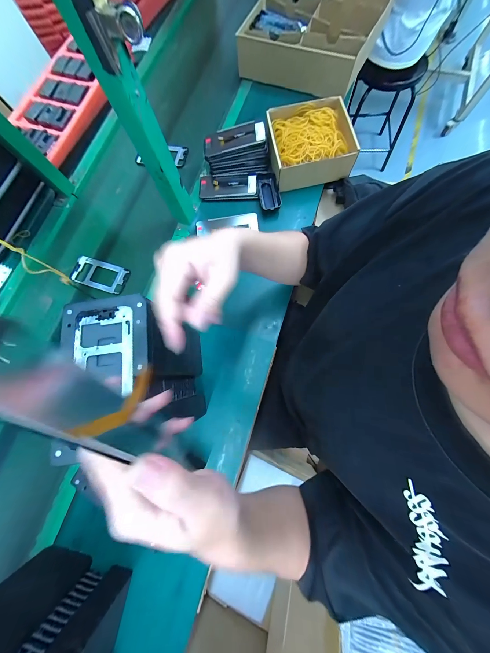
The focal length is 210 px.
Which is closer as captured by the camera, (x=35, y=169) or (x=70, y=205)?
(x=35, y=169)

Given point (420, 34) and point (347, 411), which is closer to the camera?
point (347, 411)

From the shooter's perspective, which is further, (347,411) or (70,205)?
(70,205)

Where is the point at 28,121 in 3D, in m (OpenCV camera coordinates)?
(-0.645, -0.612, 0.619)

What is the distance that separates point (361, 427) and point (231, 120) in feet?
3.287

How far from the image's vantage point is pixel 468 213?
0.602 ft

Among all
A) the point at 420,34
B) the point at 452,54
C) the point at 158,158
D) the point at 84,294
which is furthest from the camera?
the point at 452,54

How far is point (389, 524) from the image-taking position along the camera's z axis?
0.189 metres

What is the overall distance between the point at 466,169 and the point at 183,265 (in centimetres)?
27.5

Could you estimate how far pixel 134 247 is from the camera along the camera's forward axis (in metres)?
0.674

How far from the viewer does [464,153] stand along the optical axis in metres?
1.671

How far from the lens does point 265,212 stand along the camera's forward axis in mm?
529

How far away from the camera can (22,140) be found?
496 mm

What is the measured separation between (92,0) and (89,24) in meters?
0.019

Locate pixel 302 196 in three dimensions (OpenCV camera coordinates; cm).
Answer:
(15.5, -35.4, 56.4)

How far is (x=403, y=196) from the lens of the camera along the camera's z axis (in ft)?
0.752

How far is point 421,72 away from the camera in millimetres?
1108

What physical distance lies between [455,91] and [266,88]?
2081 millimetres

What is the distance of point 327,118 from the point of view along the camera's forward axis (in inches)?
20.85

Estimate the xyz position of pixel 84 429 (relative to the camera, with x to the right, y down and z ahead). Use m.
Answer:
(-0.098, 0.063, 0.127)

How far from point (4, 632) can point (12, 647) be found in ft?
0.070

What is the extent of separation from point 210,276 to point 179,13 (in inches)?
48.81

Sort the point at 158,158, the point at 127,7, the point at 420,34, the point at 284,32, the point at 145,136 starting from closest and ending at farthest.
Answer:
the point at 127,7 < the point at 145,136 < the point at 158,158 < the point at 284,32 < the point at 420,34
